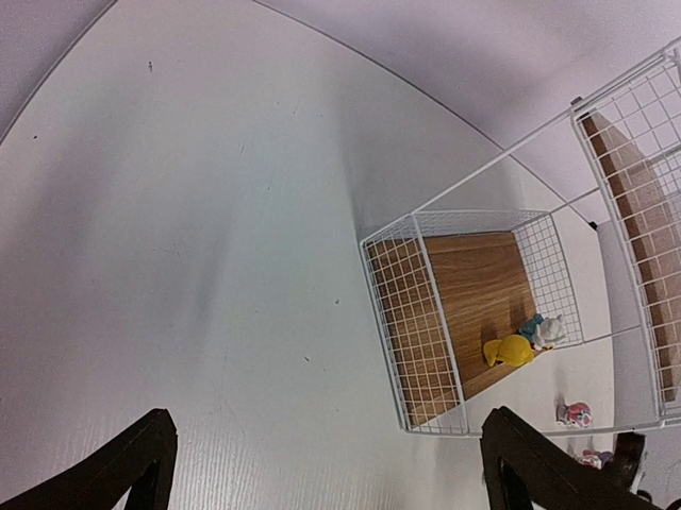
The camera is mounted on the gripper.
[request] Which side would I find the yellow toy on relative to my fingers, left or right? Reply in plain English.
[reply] Right for the yellow toy.
